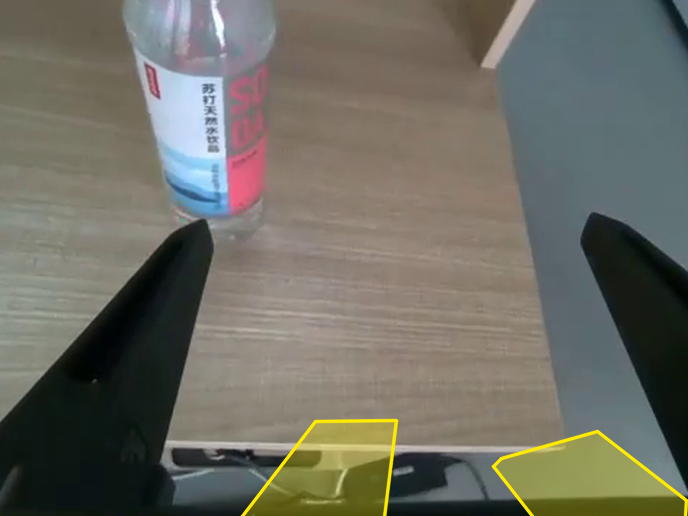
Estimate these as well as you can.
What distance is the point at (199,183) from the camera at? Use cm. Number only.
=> 23.8
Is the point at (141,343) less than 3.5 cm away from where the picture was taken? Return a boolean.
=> false
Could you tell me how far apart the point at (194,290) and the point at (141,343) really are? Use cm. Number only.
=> 2.6
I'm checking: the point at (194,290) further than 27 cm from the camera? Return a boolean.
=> false
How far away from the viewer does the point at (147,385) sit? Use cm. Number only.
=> 8.5
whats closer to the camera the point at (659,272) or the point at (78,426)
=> point at (78,426)
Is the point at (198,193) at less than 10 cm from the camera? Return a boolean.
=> false
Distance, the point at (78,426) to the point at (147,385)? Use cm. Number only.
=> 1.6
